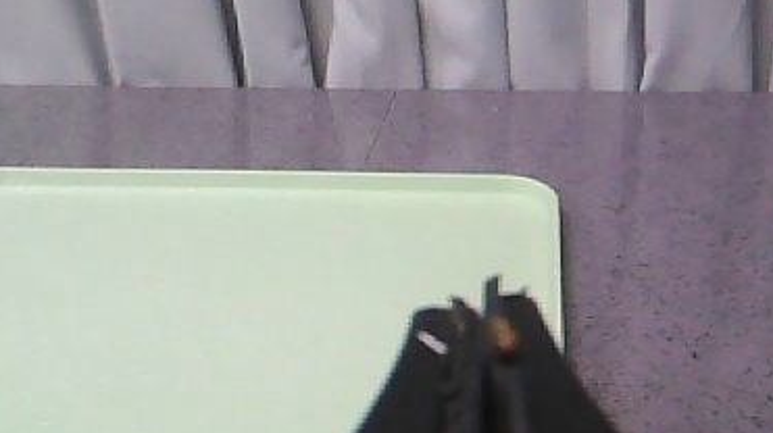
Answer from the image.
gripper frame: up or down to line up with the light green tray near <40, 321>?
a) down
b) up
a) down
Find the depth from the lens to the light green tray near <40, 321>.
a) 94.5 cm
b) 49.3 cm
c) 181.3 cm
b) 49.3 cm
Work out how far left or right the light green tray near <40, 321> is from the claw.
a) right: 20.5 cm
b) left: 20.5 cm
b) left: 20.5 cm
